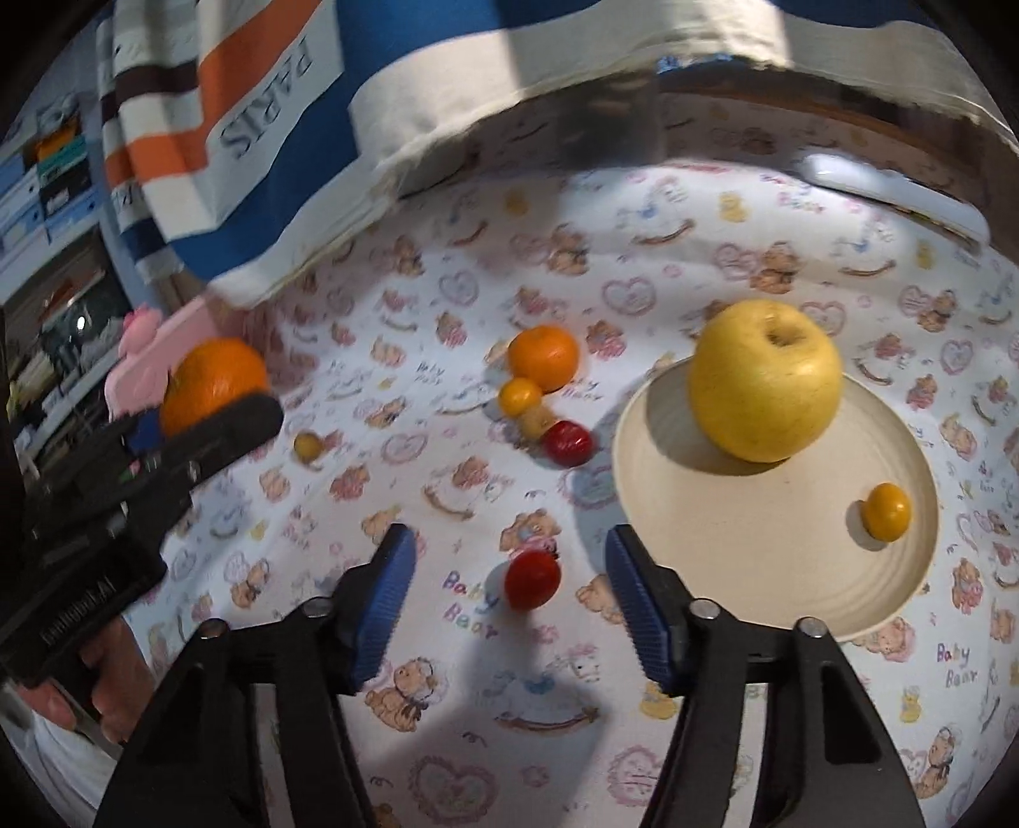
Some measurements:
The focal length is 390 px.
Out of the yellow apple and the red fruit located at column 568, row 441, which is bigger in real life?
The yellow apple.
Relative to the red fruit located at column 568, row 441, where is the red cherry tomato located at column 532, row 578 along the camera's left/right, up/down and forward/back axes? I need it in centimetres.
Left 2.3 cm, down 5.6 cm, back 5.8 cm.
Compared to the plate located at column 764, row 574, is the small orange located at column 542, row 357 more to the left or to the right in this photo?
Left.
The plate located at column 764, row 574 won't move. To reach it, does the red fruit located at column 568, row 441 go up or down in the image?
Down.
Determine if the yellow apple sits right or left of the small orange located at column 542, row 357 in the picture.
Right.
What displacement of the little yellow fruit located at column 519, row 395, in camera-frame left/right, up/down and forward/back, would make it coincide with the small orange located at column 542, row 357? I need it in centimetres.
Right 1.6 cm, up 2.6 cm, forward 0.8 cm.
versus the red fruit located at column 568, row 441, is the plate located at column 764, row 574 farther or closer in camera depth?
Closer.
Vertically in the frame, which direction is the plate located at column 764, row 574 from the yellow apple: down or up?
Down.
